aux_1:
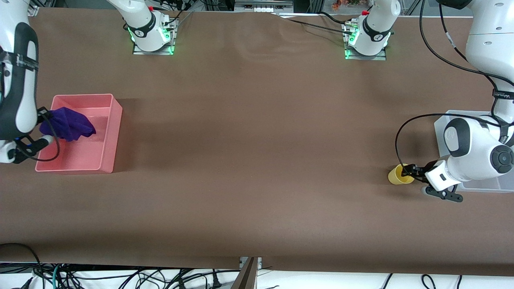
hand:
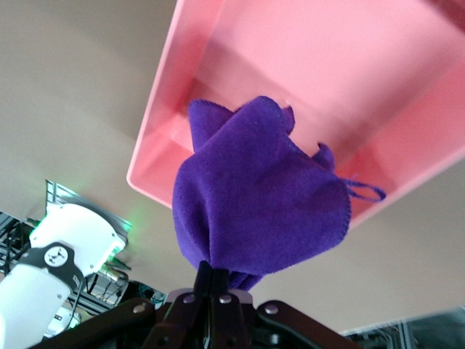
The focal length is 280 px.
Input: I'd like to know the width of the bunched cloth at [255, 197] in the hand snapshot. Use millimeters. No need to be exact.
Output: 99 millimetres.
